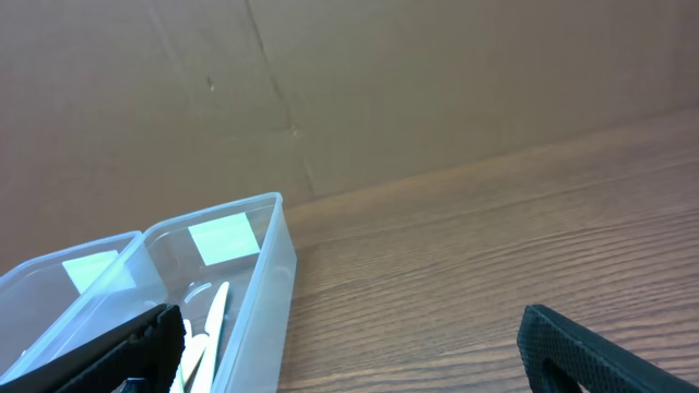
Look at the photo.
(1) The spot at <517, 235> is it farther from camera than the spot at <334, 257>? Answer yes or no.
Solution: no
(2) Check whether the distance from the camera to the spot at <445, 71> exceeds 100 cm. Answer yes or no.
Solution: no
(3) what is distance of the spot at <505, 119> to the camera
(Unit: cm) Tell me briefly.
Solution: About 58.1 cm from the camera.
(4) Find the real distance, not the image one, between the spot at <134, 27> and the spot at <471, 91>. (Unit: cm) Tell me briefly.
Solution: Around 52.4 cm, point to point.
